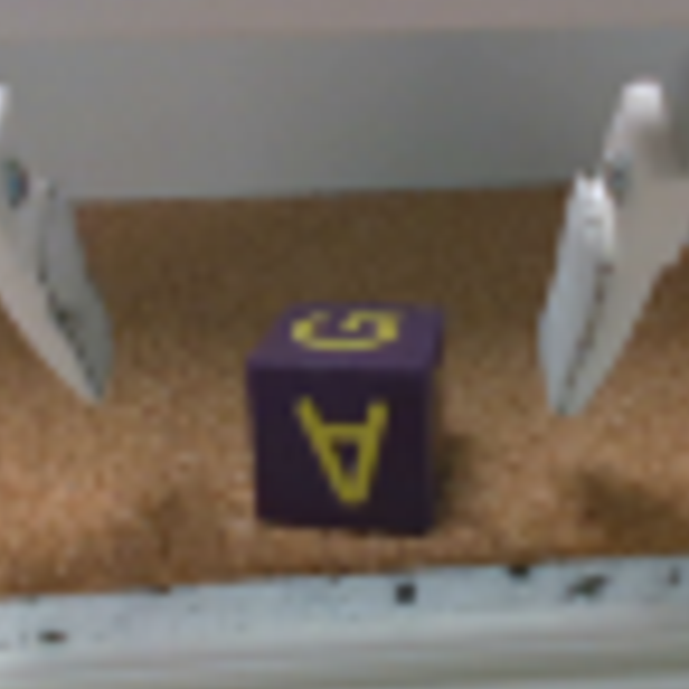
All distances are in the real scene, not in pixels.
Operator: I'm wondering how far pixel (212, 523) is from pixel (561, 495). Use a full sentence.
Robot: The real-world distance between pixel (561, 495) and pixel (212, 523) is approximately 69 millimetres.
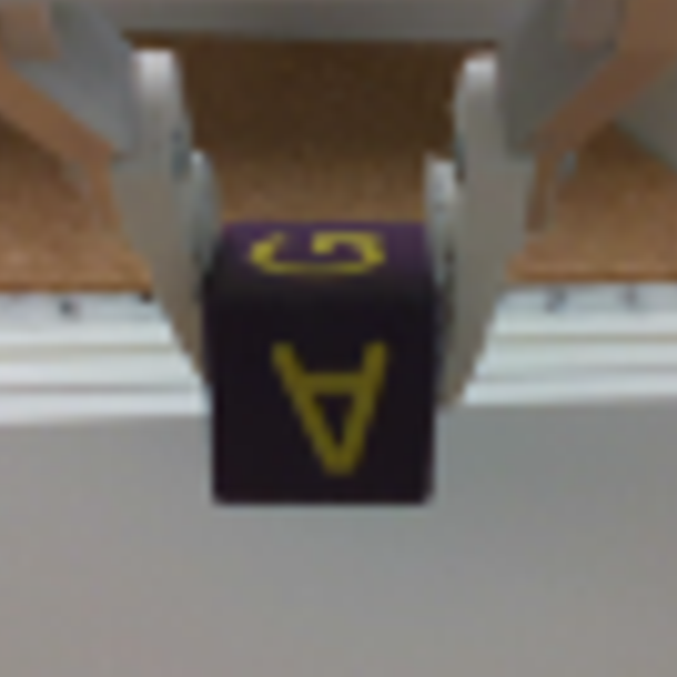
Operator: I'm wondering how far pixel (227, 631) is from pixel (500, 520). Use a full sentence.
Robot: The real-world distance between pixel (500, 520) and pixel (227, 631) is approximately 78 millimetres.
